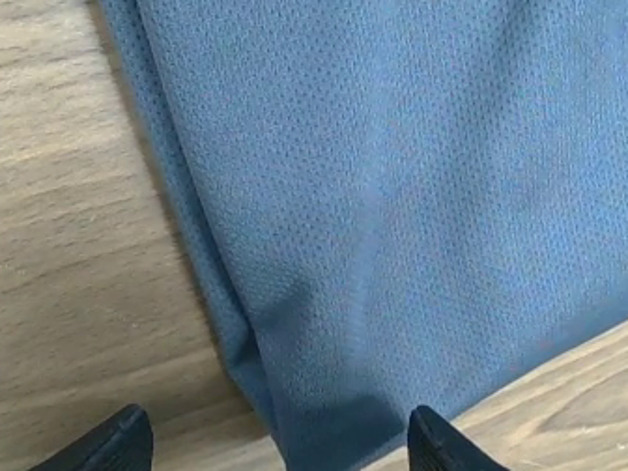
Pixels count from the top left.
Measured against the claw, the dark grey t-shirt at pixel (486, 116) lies right.
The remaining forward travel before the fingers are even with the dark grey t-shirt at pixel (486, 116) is 0.053 m.
